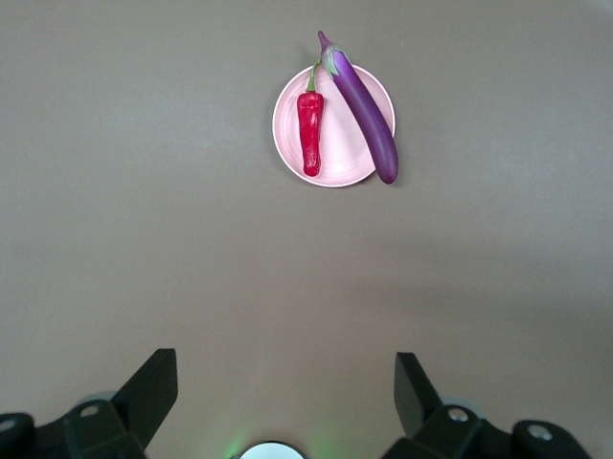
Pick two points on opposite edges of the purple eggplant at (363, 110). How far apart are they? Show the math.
Actual size ≈ 23.4 cm
Endpoints: (329, 40), (396, 176)
Size in the image = √((396 - 329)² + (176 - 40)²) = 152 px
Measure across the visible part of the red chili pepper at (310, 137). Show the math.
Actual size ≈ 16.7 cm
Endpoints: (310, 73), (310, 176)
Size in the image = 176 - 73 = 103 px
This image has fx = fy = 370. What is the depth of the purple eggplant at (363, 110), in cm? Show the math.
Distance from the camera = focal length × actual size / size in the image = 370 × 23.4 / 152 = 57.0 cm
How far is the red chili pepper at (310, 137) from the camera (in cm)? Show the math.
Distance from the camera = focal length × actual size / size in the image = 370 × 16.7 / 103 = 60.0 cm
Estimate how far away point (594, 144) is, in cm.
61.4
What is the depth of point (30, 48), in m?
0.624
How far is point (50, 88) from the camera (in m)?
0.632
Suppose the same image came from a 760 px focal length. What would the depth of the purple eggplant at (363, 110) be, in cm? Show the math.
Distance from the camera = focal length × actual size / size in the image = 760 × 23.4 / 152 = 117.0 cm
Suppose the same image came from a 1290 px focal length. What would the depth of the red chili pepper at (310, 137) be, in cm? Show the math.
Distance from the camera = focal length × actual size / size in the image = 1290 × 16.7 / 103 = 209.2 cm
